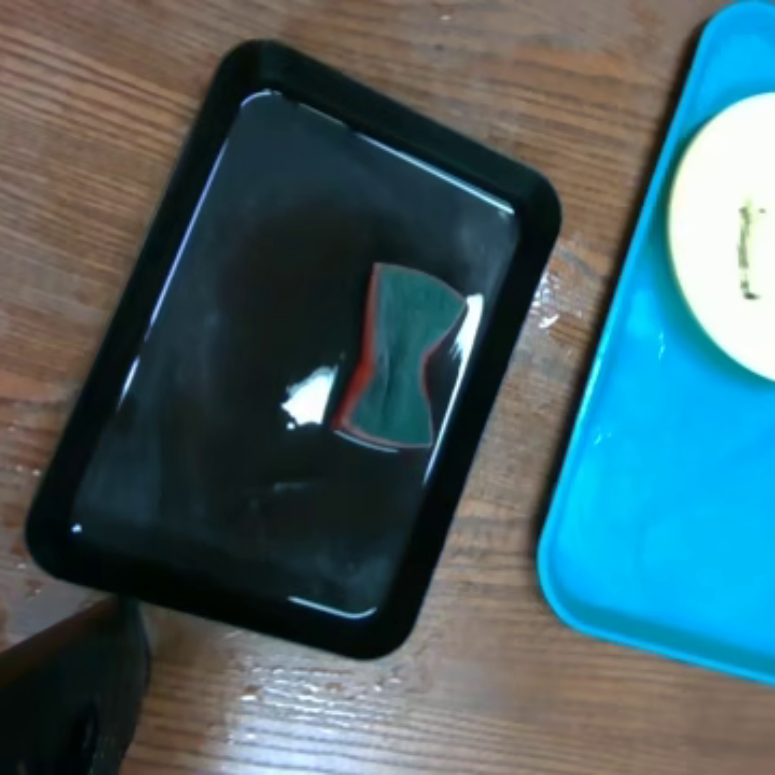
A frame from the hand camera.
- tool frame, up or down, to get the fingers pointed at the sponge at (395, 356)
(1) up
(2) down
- (2) down
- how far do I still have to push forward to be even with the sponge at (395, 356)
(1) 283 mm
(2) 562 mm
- (1) 283 mm
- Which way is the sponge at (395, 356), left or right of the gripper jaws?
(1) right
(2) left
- (2) left
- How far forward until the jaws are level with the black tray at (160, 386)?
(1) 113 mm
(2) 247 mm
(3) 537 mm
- (2) 247 mm
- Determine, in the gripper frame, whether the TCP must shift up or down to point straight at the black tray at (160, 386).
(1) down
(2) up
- (1) down
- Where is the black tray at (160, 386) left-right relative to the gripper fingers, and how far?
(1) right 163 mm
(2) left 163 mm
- (2) left 163 mm
